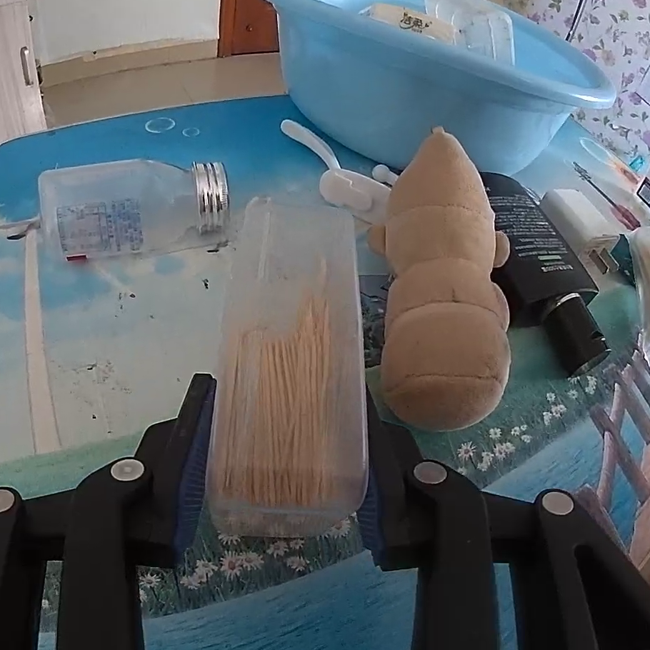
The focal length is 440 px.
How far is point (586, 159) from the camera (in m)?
0.324
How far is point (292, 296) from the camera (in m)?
0.103
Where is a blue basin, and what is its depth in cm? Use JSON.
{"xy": [387, 110], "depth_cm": 20.6}
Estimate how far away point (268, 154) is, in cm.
24.7
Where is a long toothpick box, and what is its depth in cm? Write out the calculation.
Location: (288, 359)
Edges: (218, 364), (364, 375)
Size in the image = sqrt((364 - 218)**2 + (375 - 364)**2) = 146 px
Actual size ~ 3.2 cm
Distance = focal length * actual size / size in the image = 440 * 3.2 / 146 = 9.6 cm
